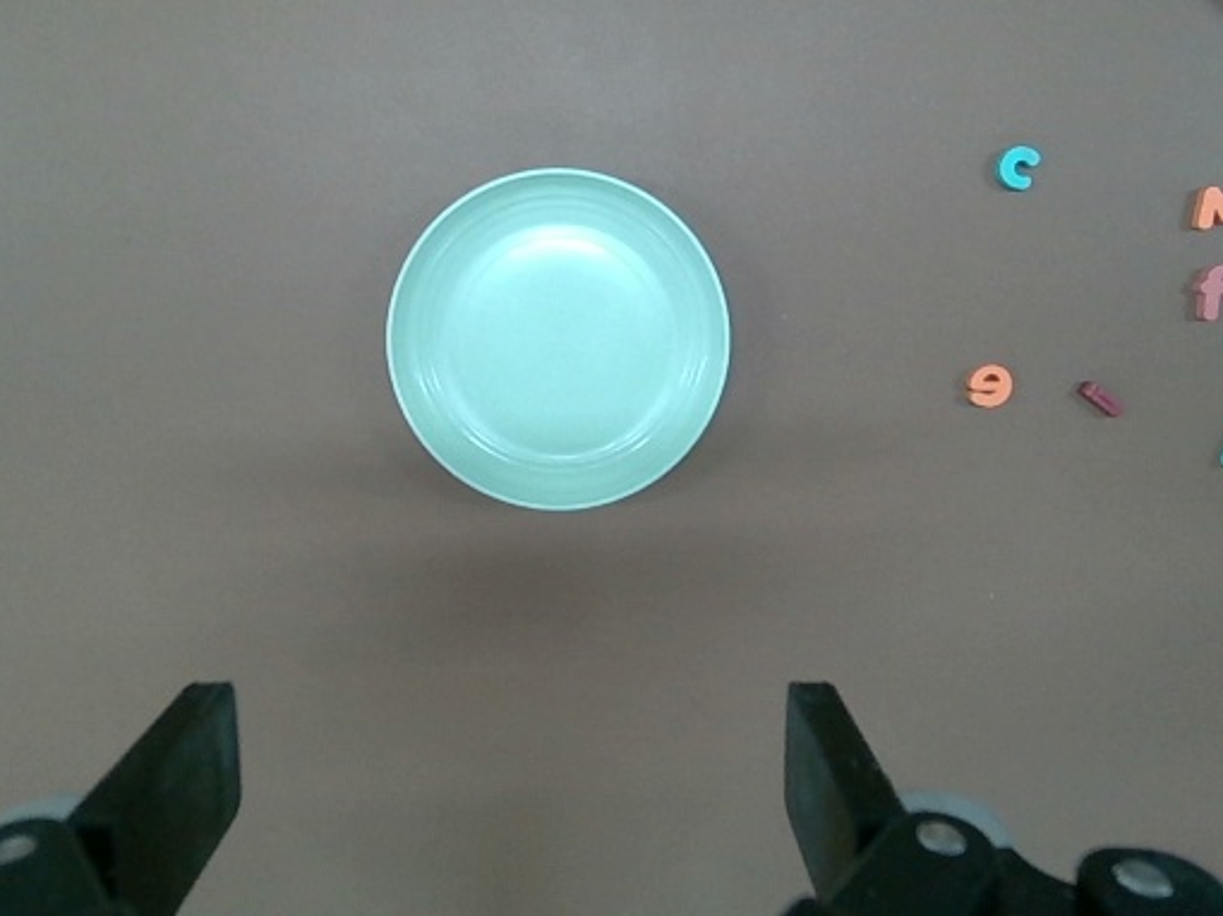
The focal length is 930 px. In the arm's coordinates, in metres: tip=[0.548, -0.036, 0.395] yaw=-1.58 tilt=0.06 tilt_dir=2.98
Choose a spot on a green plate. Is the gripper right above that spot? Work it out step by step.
Green plate: at (557, 334)
Where the gripper would land: (562, 360)
Error right in the image ≈ -0.003 m
Error up in the image ≈ 0.015 m
Image right, in the arm's axes = (cos(yaw), sin(yaw)) = (cos(-1.58), sin(-1.58)) = (-0.009, -1.000)
Image up, in the arm's axes = (-sin(yaw), cos(yaw)) = (1.000, -0.009)
Move = error right × image right + error up × image up = -0.003 × (-0.009, -1.000) + 0.015 × (1.000, -0.009) = (0.015, 0.003) m
New position = tip + move = (0.548, -0.036) + (0.015, 0.003) = (0.563, -0.033) m
Length of the move = √(0.015² + 0.003²) = 0.015 m
Lined up (within 0.02 m)? 0.015 < 0.02, so yes
